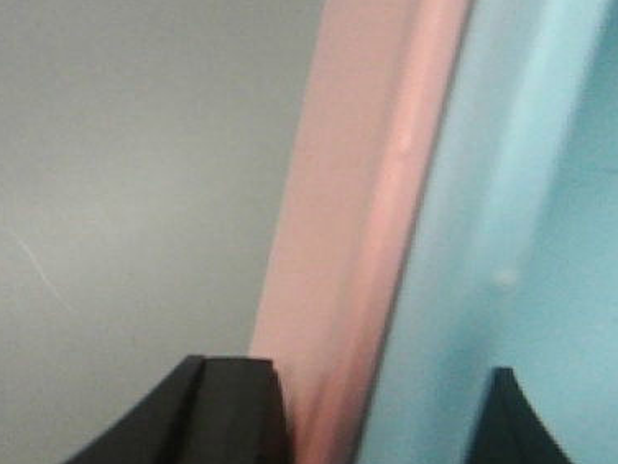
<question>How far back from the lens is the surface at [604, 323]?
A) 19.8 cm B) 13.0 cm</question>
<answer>A</answer>
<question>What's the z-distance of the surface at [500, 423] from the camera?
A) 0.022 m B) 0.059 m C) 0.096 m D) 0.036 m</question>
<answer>C</answer>
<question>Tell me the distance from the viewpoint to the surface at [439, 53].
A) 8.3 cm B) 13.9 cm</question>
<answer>A</answer>
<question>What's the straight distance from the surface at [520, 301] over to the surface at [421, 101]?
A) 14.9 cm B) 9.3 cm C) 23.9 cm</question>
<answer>A</answer>
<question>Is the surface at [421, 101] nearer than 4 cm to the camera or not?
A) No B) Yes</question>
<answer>A</answer>
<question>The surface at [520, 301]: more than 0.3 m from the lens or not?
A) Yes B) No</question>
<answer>B</answer>
